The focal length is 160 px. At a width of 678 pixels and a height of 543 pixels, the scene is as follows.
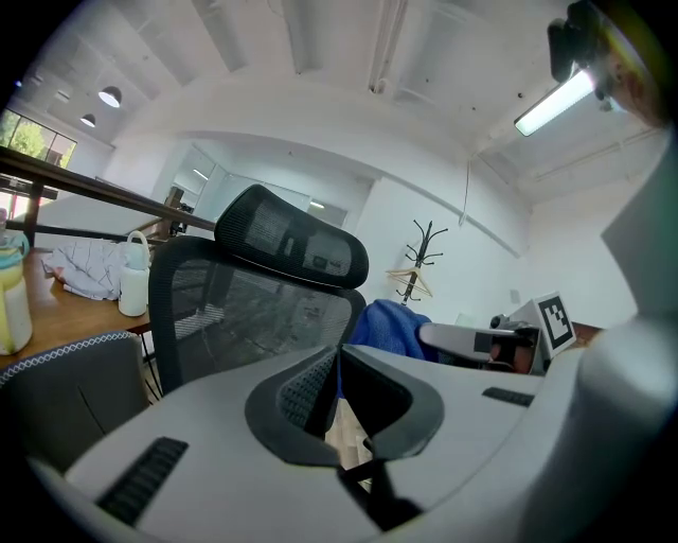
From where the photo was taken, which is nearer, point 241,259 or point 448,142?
point 241,259

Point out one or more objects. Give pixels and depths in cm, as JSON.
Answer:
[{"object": "chair", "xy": [244, 308], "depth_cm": 28.7}]

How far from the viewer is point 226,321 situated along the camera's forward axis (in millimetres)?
263

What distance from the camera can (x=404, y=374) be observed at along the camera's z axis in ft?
0.213

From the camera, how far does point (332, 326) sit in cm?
43.1

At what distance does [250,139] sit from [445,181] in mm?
2458

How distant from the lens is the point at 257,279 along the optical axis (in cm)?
30.4

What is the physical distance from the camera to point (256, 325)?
30.4 centimetres

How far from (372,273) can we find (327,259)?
1.201 meters

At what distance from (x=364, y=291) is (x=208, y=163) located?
425.2 cm

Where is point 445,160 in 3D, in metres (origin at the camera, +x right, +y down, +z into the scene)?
(1.309, -1.319, 1.508)

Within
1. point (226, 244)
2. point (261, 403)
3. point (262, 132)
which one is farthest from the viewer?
point (262, 132)

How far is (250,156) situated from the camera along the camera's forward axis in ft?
9.374

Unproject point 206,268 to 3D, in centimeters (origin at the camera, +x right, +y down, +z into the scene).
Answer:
(-23.4, 0.0, 23.8)

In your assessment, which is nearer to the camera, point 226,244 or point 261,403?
point 261,403

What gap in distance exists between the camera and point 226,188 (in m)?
3.256

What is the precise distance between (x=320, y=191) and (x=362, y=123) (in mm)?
1882

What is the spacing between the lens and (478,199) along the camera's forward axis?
153.3cm
